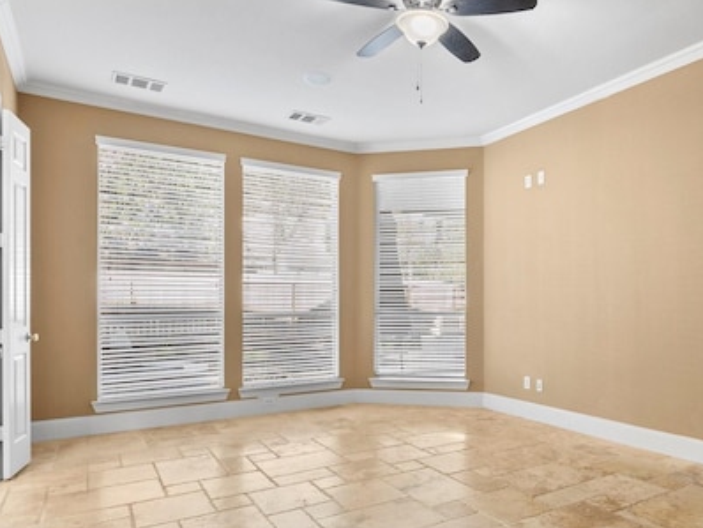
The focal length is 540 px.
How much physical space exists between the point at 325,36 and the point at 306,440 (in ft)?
9.98

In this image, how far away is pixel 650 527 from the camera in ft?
8.32

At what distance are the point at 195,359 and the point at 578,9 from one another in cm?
430

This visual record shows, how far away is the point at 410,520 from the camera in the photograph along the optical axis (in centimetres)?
277

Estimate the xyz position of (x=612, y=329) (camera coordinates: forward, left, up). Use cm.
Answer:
(418, -215, -54)

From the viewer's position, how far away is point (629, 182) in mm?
4089

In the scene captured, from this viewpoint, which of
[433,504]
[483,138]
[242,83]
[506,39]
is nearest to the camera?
[433,504]

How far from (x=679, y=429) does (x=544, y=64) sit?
2.86 m

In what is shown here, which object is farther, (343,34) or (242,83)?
(242,83)

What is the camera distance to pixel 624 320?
4078 mm

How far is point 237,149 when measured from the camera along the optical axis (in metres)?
5.63

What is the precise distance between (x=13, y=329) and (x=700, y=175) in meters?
4.65

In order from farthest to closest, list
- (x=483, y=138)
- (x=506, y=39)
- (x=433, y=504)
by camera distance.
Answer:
(x=483, y=138)
(x=506, y=39)
(x=433, y=504)

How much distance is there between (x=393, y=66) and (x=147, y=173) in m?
2.52

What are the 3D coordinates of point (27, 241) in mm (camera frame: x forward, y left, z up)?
(4149, 2242, 149)

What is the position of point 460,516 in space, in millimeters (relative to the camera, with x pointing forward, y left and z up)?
(2780, -588, -1357)

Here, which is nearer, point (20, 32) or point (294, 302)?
point (20, 32)

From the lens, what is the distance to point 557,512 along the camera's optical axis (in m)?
2.76

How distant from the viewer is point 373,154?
6155 millimetres

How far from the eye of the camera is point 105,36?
12.7 feet

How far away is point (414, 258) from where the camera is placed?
589 cm

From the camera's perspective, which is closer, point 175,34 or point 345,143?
point 175,34

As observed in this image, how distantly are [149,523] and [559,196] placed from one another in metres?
4.01
